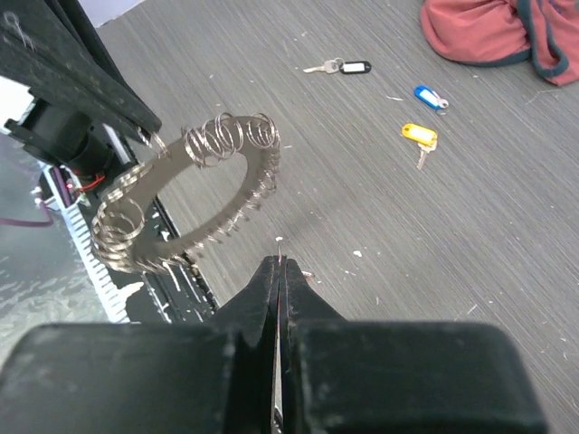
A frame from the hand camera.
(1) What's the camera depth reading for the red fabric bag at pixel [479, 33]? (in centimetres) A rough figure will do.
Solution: 49 cm
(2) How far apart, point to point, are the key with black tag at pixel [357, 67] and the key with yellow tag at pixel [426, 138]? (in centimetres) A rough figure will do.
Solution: 16 cm
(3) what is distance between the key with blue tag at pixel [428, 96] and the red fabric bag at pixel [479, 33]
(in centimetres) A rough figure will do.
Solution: 10 cm
